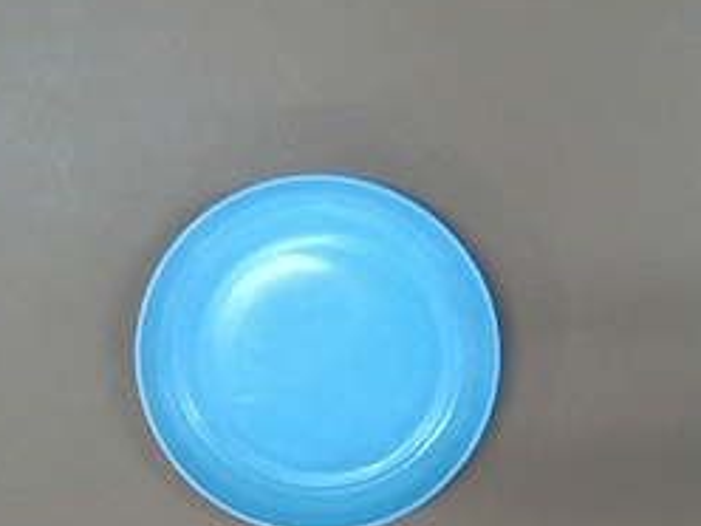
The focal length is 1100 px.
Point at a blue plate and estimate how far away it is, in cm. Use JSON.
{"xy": [317, 357], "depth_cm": 62.1}
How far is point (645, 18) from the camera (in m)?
0.600
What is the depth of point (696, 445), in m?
0.639
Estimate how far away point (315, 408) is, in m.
0.625
